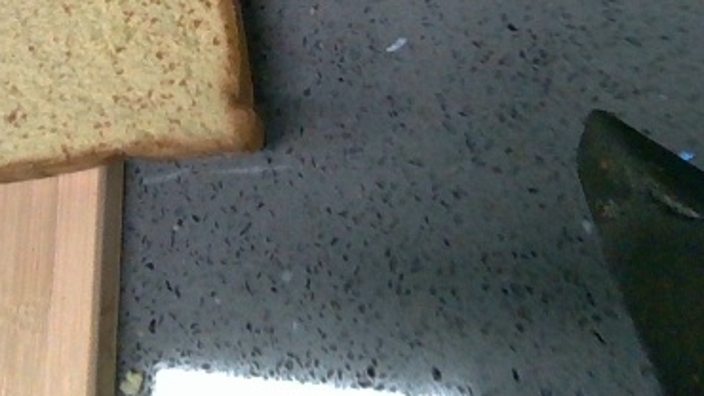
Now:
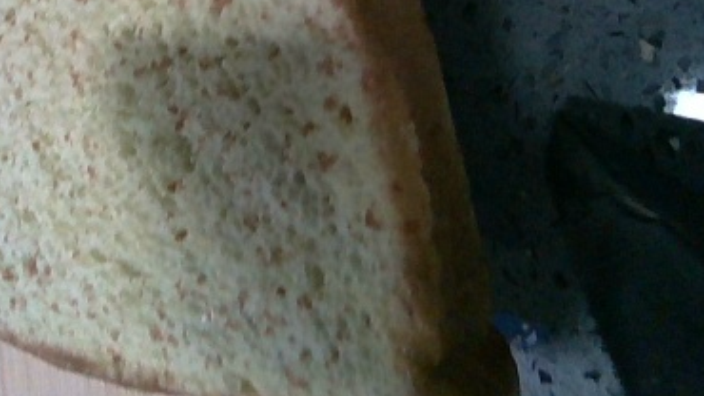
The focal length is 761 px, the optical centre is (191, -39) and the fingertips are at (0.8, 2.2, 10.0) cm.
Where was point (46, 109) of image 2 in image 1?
[43, 27]
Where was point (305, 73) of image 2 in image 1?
out of view
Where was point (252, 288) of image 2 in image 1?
[156, 85]
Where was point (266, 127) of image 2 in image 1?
[172, 13]
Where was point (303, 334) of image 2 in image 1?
[179, 98]
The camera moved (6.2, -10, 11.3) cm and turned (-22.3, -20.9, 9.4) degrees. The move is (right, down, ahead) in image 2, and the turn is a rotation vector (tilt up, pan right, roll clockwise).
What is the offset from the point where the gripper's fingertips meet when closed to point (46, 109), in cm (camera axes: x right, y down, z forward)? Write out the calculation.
Match in image 1: (43, 27)
Lens distortion: small
With the camera's turn undone = (43, 27) rotated by (22.3, 20.9, -9.4) degrees = (313, -278)
Disparity in y = -278 - 109 = -387 px
Pixels from centre = -278 - (-39) = -239 px
Depth = (focal length * move down - pixels from centre * move ahead) / disparity = (761 * (-10) - (-239) * 11.3) / (-387) = (-7610 - (-2700.7)) / (-387) = -4909.3 / (-387) = 12.7 cm
Right of the camera = (x - centre x) * depth / focal length = (46 - 191) * 12.7 / 761 = -2.4 cm
Down from the camera = (y - centre y) * depth / focal length = (109 - (-39)) * 12.7 / 761 = 2.5 cm
From the fingertips = (right, down, depth) - fingertips = (-2.4, 2.5, 12.7) - (0.8, 2.2, 10.0) = (-3.2, 0.3, 2.7) cm
Between the fingers? no
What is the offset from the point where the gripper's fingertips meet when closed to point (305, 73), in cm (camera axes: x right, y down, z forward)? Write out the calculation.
Match in image 1: out of view, so can't triangulate
Depth by eye: about 9.3 cm
Right of the camera = (x - centre x) * depth / focal length = (305 - 191) * 9.3 / 761 = 1.4 cm
Down from the camera = (y - centre y) * depth / focal length = (73 - (-39)) * 9.3 / 761 = 1.4 cm
From the fingertips = (right, down, depth) - fingertips = (1.4, 1.4, 9.3) - (0.8, 2.2, 10.0) = (0.6, -0.8, -0.7) cm
Between the fingers? maybe
